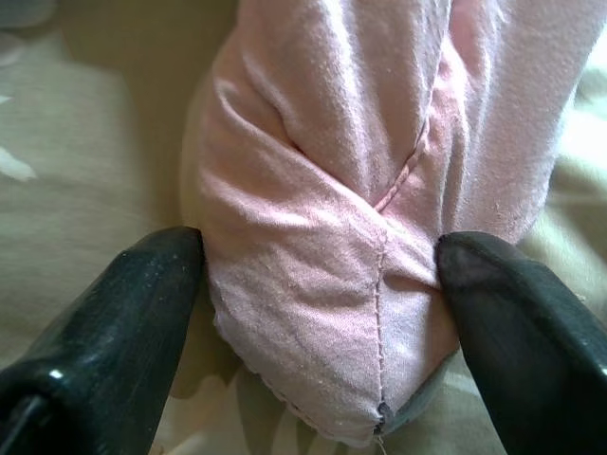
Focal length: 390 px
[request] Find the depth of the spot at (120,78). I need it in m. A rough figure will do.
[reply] 0.11 m.
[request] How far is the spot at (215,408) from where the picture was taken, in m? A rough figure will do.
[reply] 0.10 m.
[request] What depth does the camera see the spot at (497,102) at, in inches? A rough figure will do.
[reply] 4 in.
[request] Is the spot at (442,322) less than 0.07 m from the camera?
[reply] No.
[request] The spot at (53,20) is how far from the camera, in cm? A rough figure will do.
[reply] 11 cm.
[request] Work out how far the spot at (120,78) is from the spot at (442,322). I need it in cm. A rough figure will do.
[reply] 11 cm.
